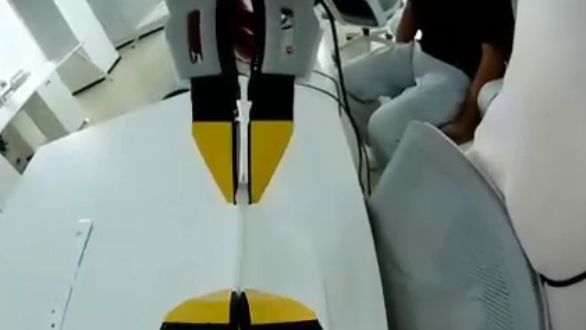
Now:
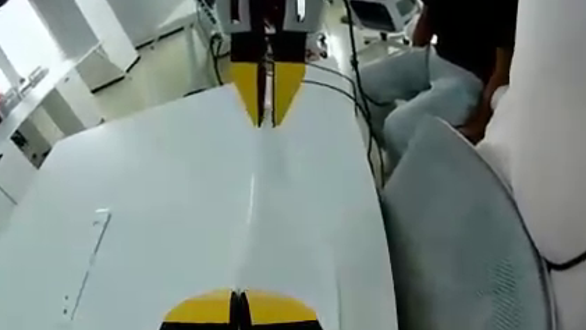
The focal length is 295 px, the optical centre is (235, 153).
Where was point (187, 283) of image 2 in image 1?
[172, 296]
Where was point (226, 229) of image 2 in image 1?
[209, 239]
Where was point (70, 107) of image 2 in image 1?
[52, 111]
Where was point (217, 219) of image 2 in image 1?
[200, 229]
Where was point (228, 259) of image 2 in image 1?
[213, 271]
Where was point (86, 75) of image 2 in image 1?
[67, 78]
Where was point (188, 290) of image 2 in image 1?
[174, 303]
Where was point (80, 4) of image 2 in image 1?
[59, 6]
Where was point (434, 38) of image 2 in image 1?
[419, 33]
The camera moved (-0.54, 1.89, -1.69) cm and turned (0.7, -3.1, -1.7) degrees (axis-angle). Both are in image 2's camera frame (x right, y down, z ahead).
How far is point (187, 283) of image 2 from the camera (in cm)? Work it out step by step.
In image 1: (172, 296)
Lens distortion: too large to triangulate
Depth ≈ 44.9 cm
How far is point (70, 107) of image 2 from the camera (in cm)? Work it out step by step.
In image 1: (52, 111)
Lens distortion: too large to triangulate
Depth ≈ 300.7 cm
